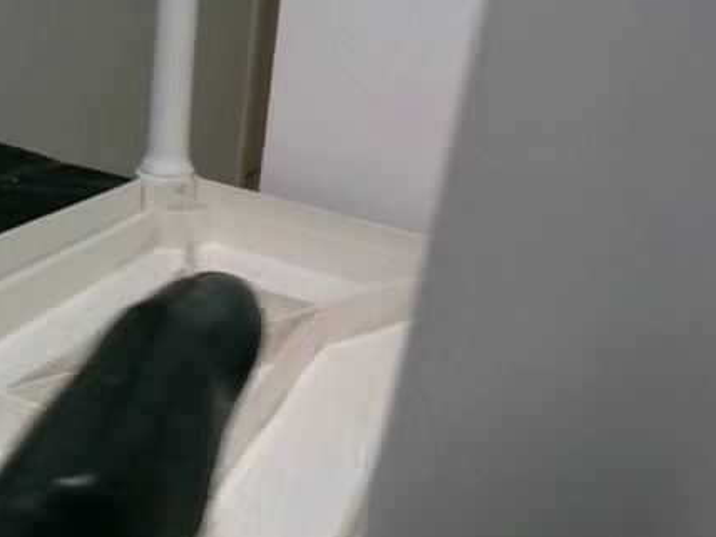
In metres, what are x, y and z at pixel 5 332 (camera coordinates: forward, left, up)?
(0.398, 0.204, -0.036)

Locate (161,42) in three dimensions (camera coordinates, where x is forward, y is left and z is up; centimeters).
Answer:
(55.1, 16.3, 18.7)

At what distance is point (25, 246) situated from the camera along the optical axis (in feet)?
1.47

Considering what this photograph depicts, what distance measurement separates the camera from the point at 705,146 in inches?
2.20

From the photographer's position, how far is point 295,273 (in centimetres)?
51.9

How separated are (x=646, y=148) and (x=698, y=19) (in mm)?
11

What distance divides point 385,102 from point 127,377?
0.52 metres

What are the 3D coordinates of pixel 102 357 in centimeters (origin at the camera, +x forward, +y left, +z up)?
(7.4, 2.7, -0.9)

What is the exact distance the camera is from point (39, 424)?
0.07 meters

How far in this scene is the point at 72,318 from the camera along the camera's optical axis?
0.43 m

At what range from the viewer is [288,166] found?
0.62m

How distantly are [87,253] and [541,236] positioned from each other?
1.519ft

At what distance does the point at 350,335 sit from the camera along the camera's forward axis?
44.4 cm

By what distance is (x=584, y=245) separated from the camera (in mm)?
60

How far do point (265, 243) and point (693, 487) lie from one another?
1.626 feet

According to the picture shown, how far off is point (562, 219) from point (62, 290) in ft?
1.44

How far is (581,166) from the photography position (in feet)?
0.20
